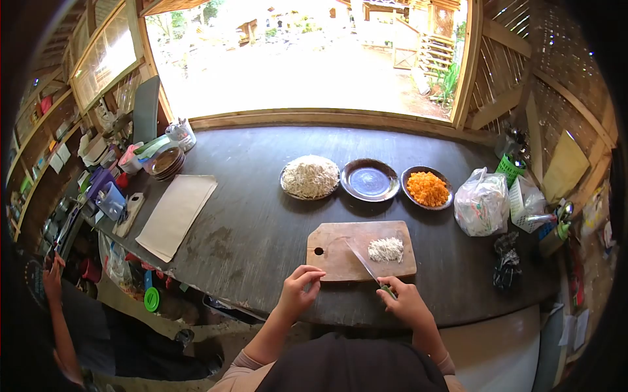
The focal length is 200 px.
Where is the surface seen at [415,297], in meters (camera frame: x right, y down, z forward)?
(0.188, 0.198, 0.317)

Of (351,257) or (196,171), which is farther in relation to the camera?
(196,171)

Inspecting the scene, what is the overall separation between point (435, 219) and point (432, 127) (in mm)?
528

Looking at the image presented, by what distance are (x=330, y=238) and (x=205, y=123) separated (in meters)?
1.01

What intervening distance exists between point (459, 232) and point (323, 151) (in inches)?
22.09

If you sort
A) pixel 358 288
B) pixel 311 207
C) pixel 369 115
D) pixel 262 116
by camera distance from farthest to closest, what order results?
pixel 262 116
pixel 369 115
pixel 311 207
pixel 358 288

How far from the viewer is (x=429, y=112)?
3074 mm

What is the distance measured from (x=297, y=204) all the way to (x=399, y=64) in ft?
18.75

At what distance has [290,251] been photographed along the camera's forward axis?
0.50 metres

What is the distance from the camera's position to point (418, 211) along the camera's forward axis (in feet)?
1.83

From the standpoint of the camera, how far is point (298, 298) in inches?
14.17

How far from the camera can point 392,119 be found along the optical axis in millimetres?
839

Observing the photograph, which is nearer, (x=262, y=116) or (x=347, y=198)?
(x=347, y=198)

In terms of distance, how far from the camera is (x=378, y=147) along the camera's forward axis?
758mm

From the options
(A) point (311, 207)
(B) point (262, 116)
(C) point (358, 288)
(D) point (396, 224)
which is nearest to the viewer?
(C) point (358, 288)

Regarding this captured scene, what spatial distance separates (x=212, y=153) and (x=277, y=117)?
1.188 ft

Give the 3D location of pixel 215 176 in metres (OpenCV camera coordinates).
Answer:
(-0.397, -0.070, 0.720)

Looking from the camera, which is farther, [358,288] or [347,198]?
[347,198]

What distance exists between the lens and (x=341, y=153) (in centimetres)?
74.5

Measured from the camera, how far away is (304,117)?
3.064ft

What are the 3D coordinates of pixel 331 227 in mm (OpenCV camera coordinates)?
(36, 86, 521)

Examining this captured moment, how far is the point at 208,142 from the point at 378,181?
83.2 centimetres

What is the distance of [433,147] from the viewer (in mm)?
771
